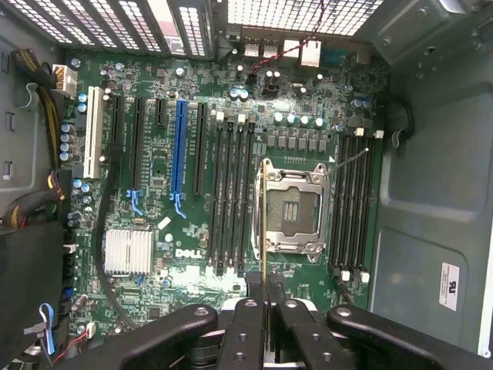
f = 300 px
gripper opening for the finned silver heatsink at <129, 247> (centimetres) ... 4.5
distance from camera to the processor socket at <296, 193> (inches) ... 12.1
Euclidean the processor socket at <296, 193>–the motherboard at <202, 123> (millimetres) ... 117
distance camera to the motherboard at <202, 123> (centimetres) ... 29.9
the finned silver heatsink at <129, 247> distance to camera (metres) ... 0.298
